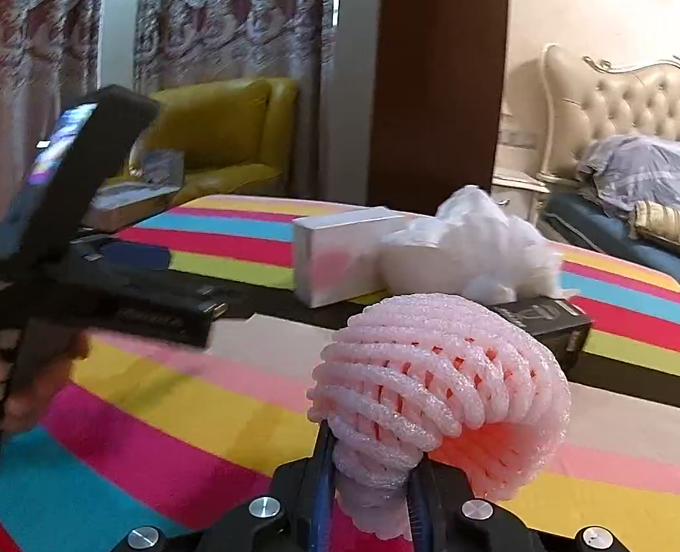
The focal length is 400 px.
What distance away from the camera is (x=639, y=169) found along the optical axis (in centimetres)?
126.5

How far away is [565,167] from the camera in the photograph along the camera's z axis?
1.72 m

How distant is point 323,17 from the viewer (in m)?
1.58

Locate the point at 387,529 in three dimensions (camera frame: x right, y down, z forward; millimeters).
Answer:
(14, 79, 104)

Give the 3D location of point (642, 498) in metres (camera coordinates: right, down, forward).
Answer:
(0.158, 0.110, 0.135)

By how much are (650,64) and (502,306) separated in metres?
2.34

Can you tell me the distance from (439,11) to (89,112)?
79.1cm

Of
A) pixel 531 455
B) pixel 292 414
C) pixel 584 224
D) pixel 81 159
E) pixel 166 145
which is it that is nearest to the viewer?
pixel 531 455

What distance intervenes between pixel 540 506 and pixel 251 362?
0.627 feet

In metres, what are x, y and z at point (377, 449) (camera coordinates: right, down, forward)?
(0.009, 0.043, 0.091)

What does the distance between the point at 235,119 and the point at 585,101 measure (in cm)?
165.5

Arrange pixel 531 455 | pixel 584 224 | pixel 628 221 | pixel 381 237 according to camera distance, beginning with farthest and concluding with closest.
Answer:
pixel 584 224, pixel 628 221, pixel 381 237, pixel 531 455

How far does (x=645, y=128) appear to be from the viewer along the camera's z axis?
1.53 metres

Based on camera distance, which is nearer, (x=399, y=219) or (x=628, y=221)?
(x=399, y=219)

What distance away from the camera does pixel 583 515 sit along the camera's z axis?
0.14 metres

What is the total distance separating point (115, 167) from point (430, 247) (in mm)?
214

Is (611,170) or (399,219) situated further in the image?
(611,170)

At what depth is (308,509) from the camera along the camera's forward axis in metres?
0.07

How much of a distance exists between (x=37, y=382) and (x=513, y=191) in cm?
173.6

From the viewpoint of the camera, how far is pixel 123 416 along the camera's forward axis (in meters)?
0.20

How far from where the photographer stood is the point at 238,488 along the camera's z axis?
0.16 meters

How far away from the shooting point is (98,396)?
212 mm
